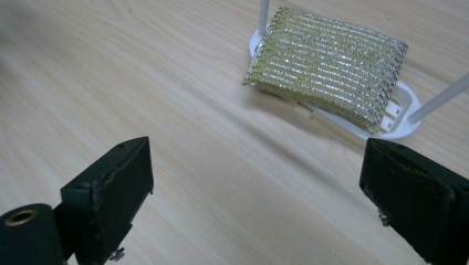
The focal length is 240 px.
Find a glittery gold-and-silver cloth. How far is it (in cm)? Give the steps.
Location: (326, 63)
Edges: (262, 38), (392, 89)
Size in the image = √((392 - 262)² + (89 - 38)²) = 140 px
Physical size ≈ 12.6 cm
Depth = focal length × physical size / size in the image = 240 × 12.6 / 140 = 21.6 cm
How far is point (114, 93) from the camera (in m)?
0.256
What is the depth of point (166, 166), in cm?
21.9
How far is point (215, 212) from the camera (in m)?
0.201
